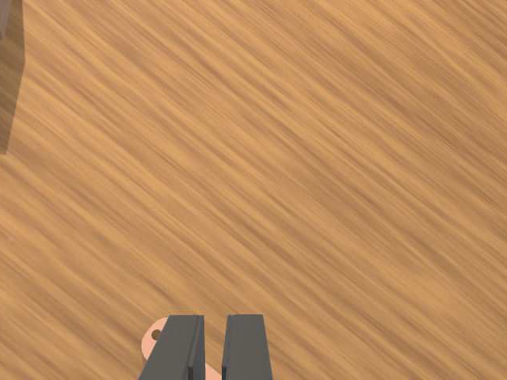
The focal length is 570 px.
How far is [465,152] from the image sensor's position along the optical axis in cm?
27.4

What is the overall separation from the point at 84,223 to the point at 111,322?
0.130 ft

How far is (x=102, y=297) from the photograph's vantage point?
0.216 metres

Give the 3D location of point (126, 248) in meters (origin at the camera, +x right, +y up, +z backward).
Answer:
(-0.049, -0.023, -0.223)

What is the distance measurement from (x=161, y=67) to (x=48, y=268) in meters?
0.097

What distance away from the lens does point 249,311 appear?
0.227 metres

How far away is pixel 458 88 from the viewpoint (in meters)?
0.285

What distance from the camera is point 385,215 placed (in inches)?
9.99

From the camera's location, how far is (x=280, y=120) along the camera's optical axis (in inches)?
10.08

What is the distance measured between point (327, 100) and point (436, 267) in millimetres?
90

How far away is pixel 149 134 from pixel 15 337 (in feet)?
0.305

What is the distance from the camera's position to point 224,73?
257 millimetres

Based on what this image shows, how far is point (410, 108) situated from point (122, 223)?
145mm

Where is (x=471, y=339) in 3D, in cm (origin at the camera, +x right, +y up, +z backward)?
(9.3, -6.4, -24.5)

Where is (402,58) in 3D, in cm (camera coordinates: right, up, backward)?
(7.4, 6.5, -28.3)

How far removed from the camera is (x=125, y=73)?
24.6cm

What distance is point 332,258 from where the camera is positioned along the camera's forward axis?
0.242 m

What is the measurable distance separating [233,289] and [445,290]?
0.309 feet
